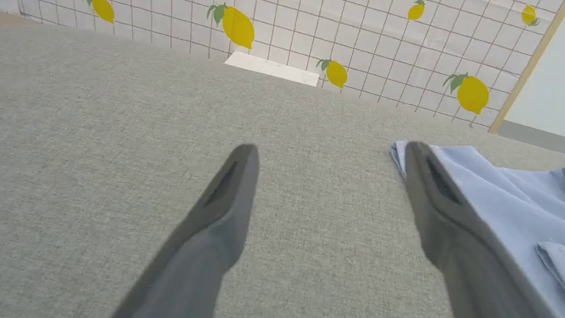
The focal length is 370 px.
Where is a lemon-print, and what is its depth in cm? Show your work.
Location: (238, 28)
Edges: (215, 4), (252, 42)
Span in pixels = √((252 - 215)² + (42 - 4)²) = 53 px
Physical span ≈ 12.0 cm
Distance from the camera = focal length × physical span / span in pixels = 370 × 12.0 / 53 = 83.8 cm
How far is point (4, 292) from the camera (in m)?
0.162
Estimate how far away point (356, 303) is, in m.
0.197
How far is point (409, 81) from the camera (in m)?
0.917
